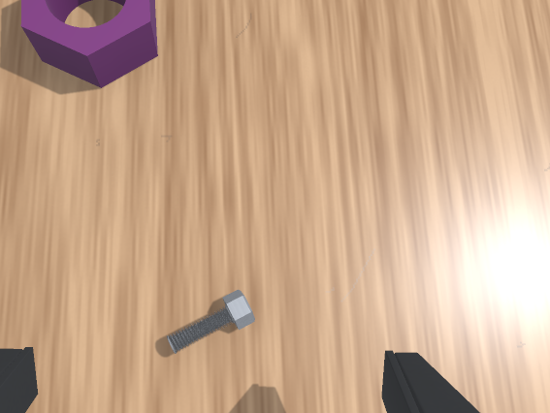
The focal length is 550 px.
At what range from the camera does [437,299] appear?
0.479 feet

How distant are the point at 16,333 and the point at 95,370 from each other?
22 millimetres

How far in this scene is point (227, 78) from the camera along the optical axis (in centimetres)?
15.8

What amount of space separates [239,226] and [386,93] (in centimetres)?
5.9

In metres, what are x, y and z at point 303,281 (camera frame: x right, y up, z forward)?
(0.007, -0.020, 0.144)

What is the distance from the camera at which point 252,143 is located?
0.153m

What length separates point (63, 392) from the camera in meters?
0.131

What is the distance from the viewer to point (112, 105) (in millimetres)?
153

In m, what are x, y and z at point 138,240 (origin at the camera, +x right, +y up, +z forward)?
(-0.036, -0.009, 0.143)

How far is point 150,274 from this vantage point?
14.1 cm

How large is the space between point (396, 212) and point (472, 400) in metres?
0.052

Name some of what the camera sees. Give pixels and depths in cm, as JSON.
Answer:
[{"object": "nut", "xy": [90, 46], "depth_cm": 13.8}, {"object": "bolt", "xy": [213, 322], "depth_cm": 13.3}]

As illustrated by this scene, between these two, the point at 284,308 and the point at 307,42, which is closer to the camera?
the point at 284,308

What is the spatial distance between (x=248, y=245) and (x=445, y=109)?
2.79 inches

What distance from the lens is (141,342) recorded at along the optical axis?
136 mm

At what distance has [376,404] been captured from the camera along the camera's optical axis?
5.40 inches
